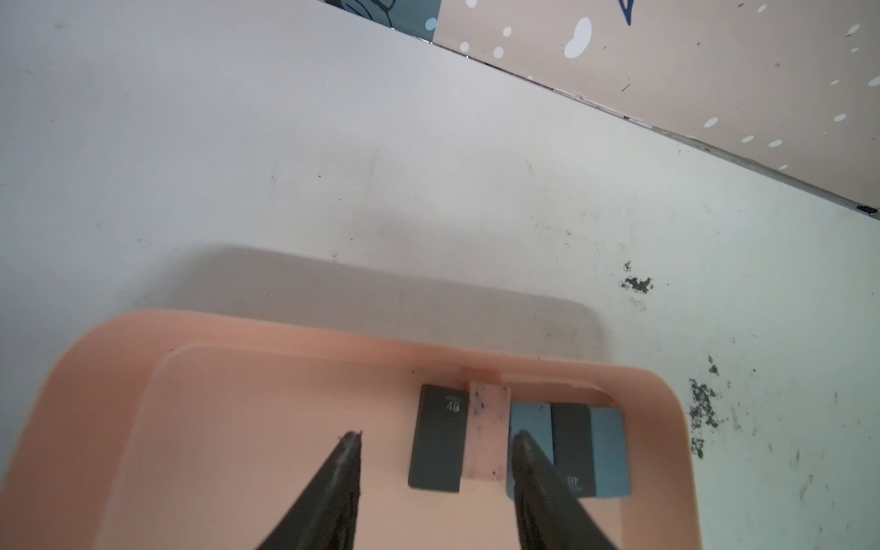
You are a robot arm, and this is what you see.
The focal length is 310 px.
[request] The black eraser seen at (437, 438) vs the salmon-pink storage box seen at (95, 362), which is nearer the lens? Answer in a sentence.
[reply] The salmon-pink storage box is in front.
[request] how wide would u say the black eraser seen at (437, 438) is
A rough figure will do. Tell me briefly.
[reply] Maybe 3 cm.
